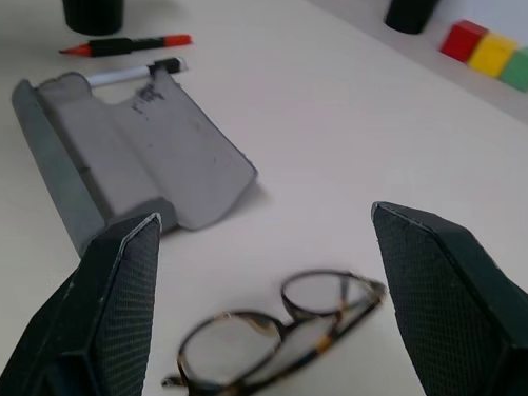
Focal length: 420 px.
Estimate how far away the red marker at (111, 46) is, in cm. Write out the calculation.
Physical size ≈ 13.3 cm
Opposite edges: (60, 51), (190, 40)
Apparent size = √((190 − 60)² + (51 − 40)²) = 130 px
Distance from the camera = focal length × physical size / apparent size = 420 × 13.3 / 130 = 43.0 cm
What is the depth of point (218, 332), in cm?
21.2
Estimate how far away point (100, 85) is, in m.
0.360
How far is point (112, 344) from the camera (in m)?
0.064
